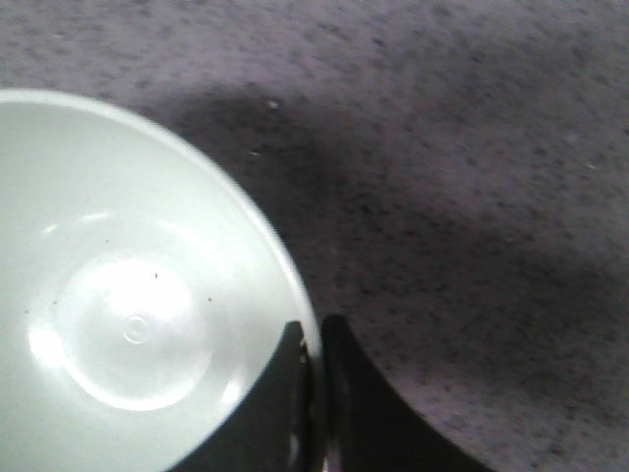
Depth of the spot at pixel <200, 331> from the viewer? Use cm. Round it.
Around 15cm.
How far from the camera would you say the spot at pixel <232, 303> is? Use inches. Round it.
About 6in.
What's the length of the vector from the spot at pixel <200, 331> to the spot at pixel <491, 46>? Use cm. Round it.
My estimate is 15cm.
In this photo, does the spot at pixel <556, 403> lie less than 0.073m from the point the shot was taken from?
no
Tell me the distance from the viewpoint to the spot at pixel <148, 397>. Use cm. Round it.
Roughly 15cm from the viewpoint.
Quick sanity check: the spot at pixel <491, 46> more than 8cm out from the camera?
yes
